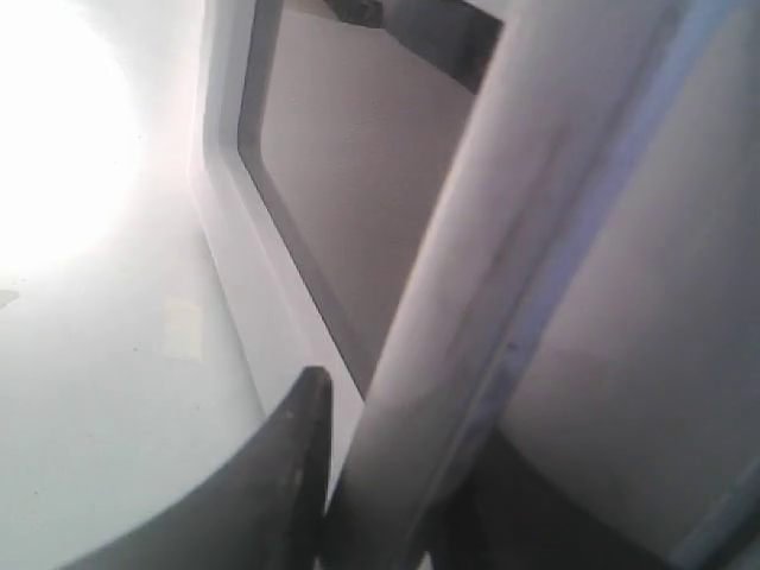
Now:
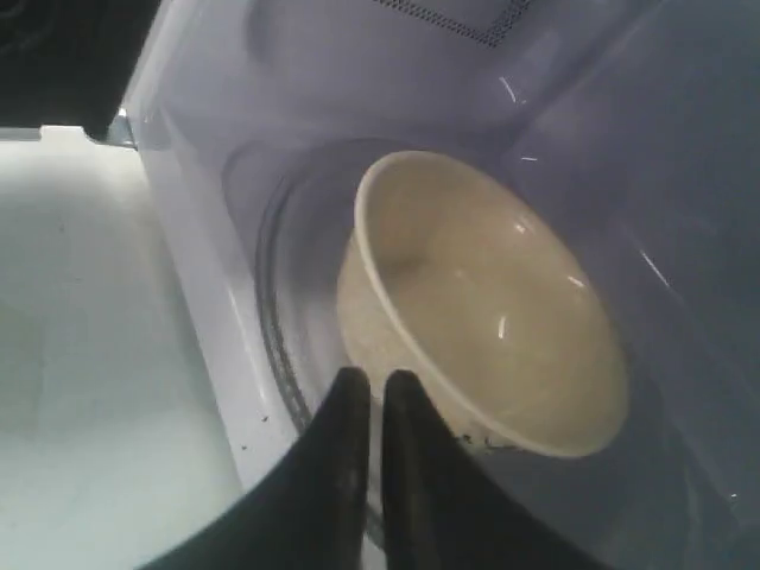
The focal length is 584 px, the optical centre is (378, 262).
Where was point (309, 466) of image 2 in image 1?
on the gripper
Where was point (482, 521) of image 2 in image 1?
on the gripper
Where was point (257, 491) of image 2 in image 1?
on the gripper
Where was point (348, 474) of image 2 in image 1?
on the gripper
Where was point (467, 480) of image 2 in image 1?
on the gripper
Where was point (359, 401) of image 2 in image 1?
on the gripper
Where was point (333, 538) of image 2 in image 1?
on the gripper
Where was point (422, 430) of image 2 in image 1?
on the gripper
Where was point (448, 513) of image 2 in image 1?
on the gripper
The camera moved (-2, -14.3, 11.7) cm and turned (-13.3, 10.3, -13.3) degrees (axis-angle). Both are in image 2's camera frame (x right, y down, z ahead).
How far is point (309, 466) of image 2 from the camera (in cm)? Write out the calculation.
In image 1: it moves with the camera, so can't triangulate
Depth by eye ≈ 8.1 cm
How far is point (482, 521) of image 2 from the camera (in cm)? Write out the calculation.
In image 1: it moves with the camera, so can't triangulate
Depth by eye ≈ 6.9 cm
